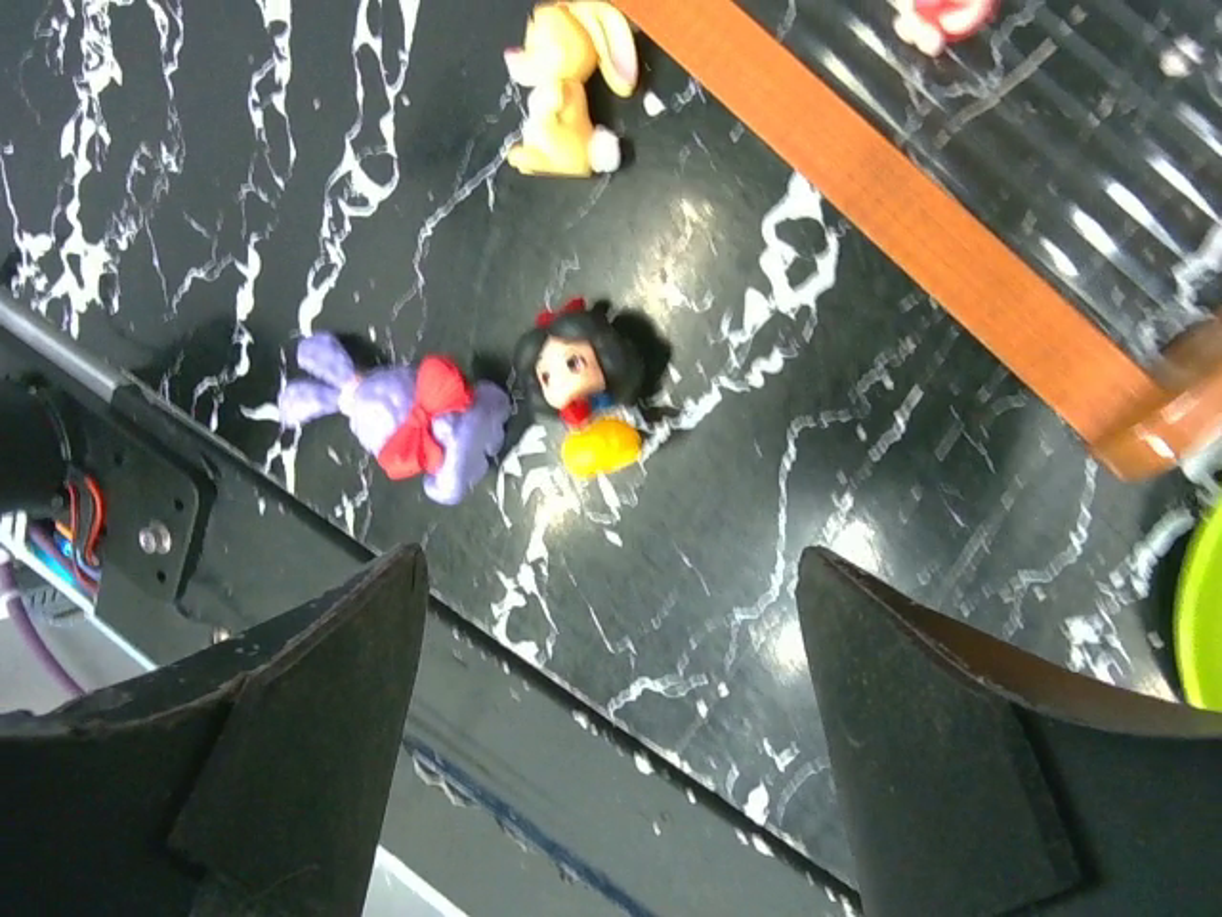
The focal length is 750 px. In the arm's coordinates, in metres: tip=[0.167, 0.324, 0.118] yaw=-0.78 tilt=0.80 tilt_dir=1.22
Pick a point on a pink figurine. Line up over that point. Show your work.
Pink figurine: pixel (940, 27)
Going straight down, the gripper lands at: (738, 478)
Offset right in the image ≈ 0.054 m
Offset up in the image ≈ 0.116 m
Image right, in the arm's axes = (cos(yaw), sin(yaw)) = (cos(-0.78), sin(-0.78)) = (0.711, -0.703)
Image up, in the arm's axes = (-sin(yaw), cos(yaw)) = (0.703, 0.711)
Move = offset right · image right + offset up · image up = 0.054 · (0.711, -0.703) + 0.116 · (0.703, 0.711) = (0.120, 0.045) m
Target = tip + move = (0.167, 0.324) + (0.120, 0.045) = (0.287, 0.369) m
Length of the move = √(0.120² + 0.045²) = 0.128 m
Lined up before moving (within 0.02 m)? 0.128 ≥ 0.02, so no
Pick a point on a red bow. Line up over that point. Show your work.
Red bow: pixel (409, 453)
Going straight down, the gripper lands at: (738, 478)
Offset right in the image ≈ -0.100 m
Offset up in the image ≈ 0.008 m
Image right, in the arm's axes = (cos(yaw), sin(yaw)) = (cos(-0.78), sin(-0.78)) = (0.711, -0.703)
Image up, in the arm's axes = (-sin(yaw), cos(yaw)) = (0.703, 0.711)
Move = offset right · image right + offset up · image up = -0.100 · (0.711, -0.703) + 0.008 · (0.703, 0.711) = (-0.065, 0.076) m
Target = tip + move = (0.167, 0.324) + (-0.065, 0.076) = (0.102, 0.400) m
Length of the move = √((-0.065)² + 0.076²) = 0.100 m
Lined up before moving (within 0.02 m)? 0.100 ≥ 0.02, so no
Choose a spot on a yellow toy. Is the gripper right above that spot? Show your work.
Yellow toy: pixel (575, 39)
Going straight down, the gripper lands at: (738, 478)
Offset right in the image ≈ -0.043 m
Offset up in the image ≈ 0.130 m
Image right, in the arm's axes = (cos(yaw), sin(yaw)) = (cos(-0.78), sin(-0.78)) = (0.711, -0.703)
Image up, in the arm's axes = (-sin(yaw), cos(yaw)) = (0.703, 0.711)
Move = offset right · image right + offset up · image up = -0.043 · (0.711, -0.703) + 0.130 · (0.703, 0.711) = (0.061, 0.123) m
Target = tip + move = (0.167, 0.324) + (0.061, 0.123) = (0.228, 0.447) m
Length of the move = √(0.061² + 0.123²) = 0.137 m
Lined up (within 0.02 m)? 0.137 ≥ 0.02, so no
